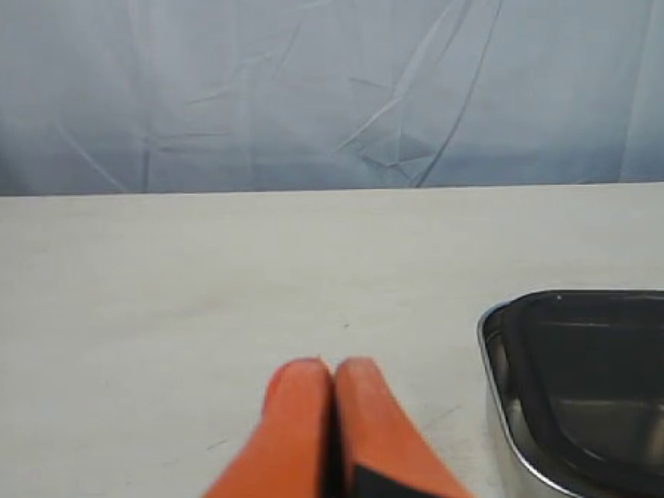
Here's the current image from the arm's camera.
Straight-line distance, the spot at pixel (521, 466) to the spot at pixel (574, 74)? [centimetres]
54.2 cm
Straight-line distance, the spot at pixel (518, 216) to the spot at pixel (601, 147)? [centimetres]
18.9 cm
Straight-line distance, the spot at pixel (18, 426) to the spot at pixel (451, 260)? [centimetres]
33.9 cm
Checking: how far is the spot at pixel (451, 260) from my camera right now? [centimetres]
59.3 cm
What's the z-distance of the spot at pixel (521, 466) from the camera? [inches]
12.2 in
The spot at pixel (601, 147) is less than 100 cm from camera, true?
Yes
